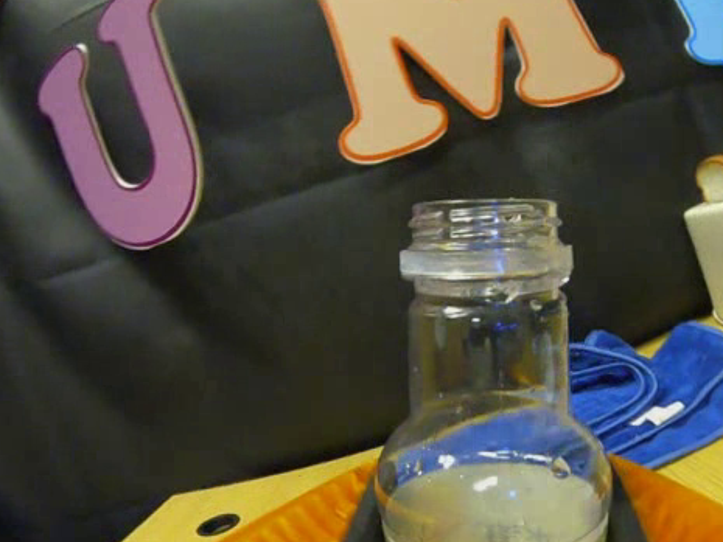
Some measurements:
depth of the surface at (664, 89) = 47.5 centimetres
Distance (the surface at (566, 233), the surface at (170, 148)) = 43.9 centimetres
the surface at (240, 499) depth = 50.2 centimetres
proximity winner the surface at (585, 533) vs the surface at (227, 347) = the surface at (585, 533)
the surface at (170, 148) depth from viewpoint = 49.1 centimetres
straight-line distance the surface at (240, 499) to the surface at (279, 382) = 16.4 centimetres
depth reading for the surface at (279, 382) = 53.2 centimetres
